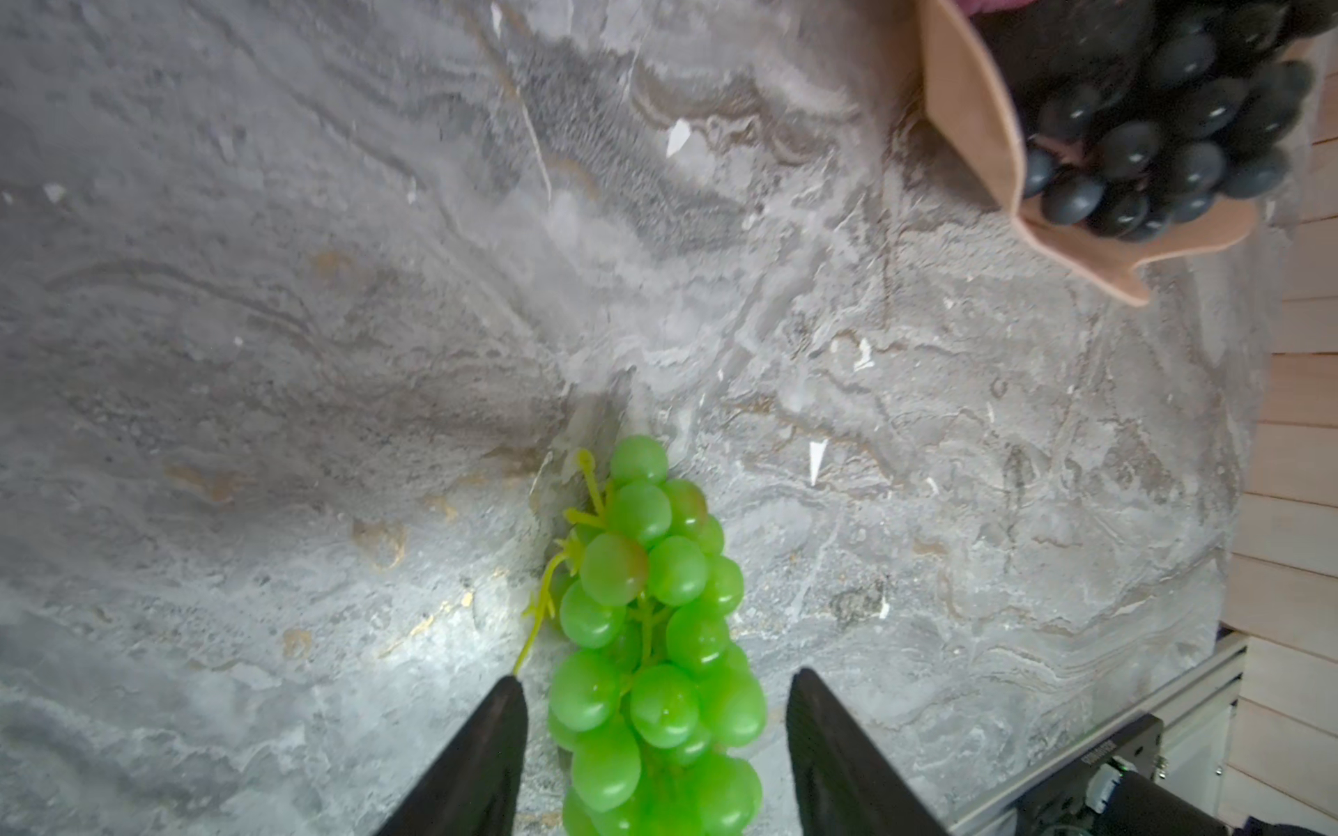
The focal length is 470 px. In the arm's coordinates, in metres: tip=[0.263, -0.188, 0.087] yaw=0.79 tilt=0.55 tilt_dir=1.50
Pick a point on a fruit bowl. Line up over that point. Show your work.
Fruit bowl: at (969, 102)
Where the gripper would land: (595, 619)
Offset right in the image: about 0.118 m
Offset up in the image: about 0.138 m
Image right, in the arm's axes = (cos(yaw), sin(yaw)) = (cos(0.79), sin(0.79)) = (0.704, 0.710)
Image up, in the arm's axes = (-sin(yaw), cos(yaw)) = (-0.710, 0.704)
Move = offset right * image right + offset up * image up = 0.118 * (0.704, 0.710) + 0.138 * (-0.710, 0.704) = (-0.015, 0.181) m
New position = tip + move = (0.263, -0.188) + (-0.015, 0.181) = (0.248, -0.007) m
Length of the move = sqrt((-0.015)^2 + 0.181^2) = 0.182 m
Lined up before the move (within 0.02 m)? 0.182 >= 0.02, so no
